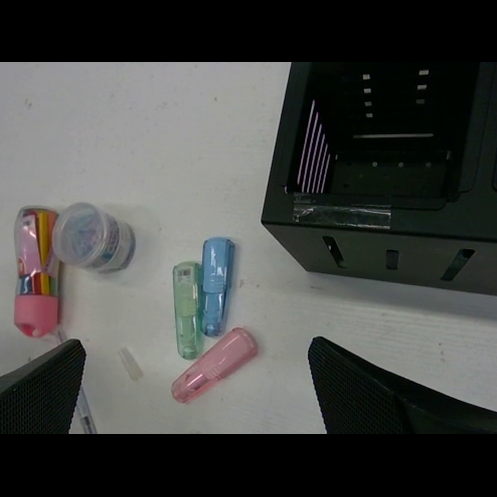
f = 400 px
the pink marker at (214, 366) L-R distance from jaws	0.013 metres right.
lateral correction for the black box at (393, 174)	0.141 metres right.
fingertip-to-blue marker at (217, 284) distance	0.188 metres.
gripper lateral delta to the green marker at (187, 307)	0.010 metres left.
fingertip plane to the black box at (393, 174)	0.163 metres.
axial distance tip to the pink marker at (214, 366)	0.078 metres.
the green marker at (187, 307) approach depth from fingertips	0.126 metres.
